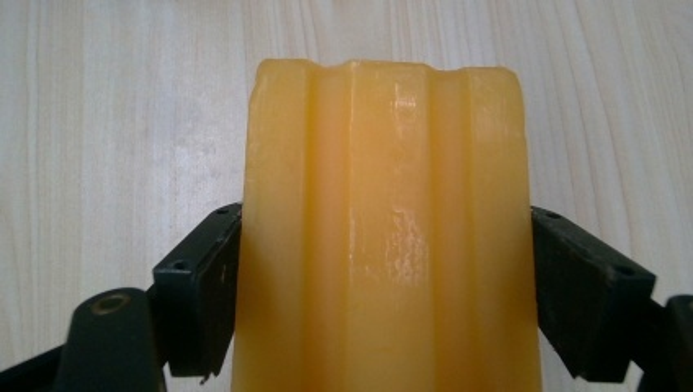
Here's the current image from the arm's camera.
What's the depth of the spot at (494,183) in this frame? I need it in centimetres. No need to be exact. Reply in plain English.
The depth of the spot at (494,183) is 8 cm.
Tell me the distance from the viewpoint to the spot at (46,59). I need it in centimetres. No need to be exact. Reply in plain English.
The camera is separated from the spot at (46,59) by 18 cm.
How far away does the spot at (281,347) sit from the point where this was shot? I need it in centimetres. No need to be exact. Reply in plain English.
The z-distance from the camera to the spot at (281,347) is 8 cm.
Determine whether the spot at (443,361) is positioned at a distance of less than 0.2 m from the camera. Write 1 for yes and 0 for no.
1
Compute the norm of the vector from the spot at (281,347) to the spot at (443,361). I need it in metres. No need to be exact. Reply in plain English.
Taking depth into account, the spot at (281,347) and the spot at (443,361) are 0.03 m apart.
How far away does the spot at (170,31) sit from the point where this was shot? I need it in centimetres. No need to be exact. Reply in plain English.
The spot at (170,31) appears at a camera distance of 19 cm.
